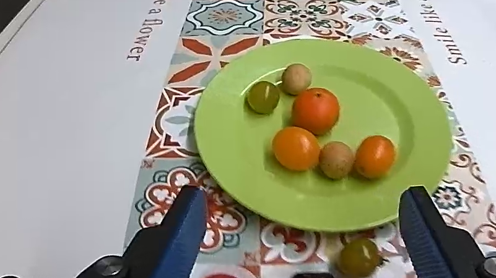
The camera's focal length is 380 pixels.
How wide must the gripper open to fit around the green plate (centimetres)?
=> 21.3 cm
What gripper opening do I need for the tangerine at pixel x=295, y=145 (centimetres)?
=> 3.6 cm
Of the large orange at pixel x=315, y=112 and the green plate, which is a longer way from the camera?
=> the green plate
